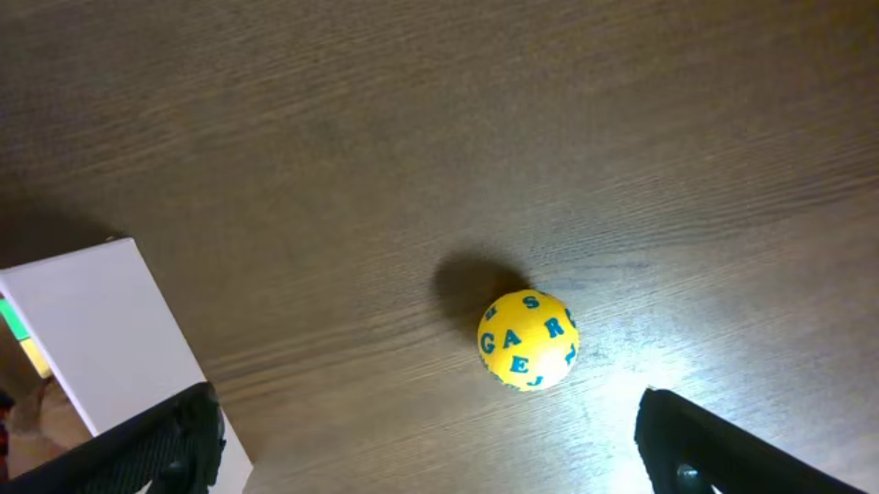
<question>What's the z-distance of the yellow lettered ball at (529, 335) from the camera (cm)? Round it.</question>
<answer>It's roughly 27 centimeters from the lens.</answer>
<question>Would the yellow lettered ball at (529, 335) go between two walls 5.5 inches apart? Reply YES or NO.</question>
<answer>YES</answer>
